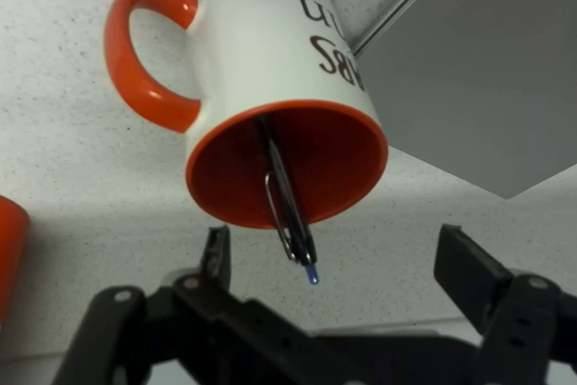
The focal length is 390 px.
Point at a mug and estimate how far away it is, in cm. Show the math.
Location: (269, 54)
Endpoints: (139, 114), (375, 114)
Size in pixels = 375 - 139 = 236 px
True size ≈ 8.4 cm
Distance = focal length * true size / size in pixels = 390 * 8.4 / 236 = 13.9 cm
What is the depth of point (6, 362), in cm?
32.0
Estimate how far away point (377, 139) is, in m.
0.146
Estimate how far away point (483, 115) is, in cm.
25.8
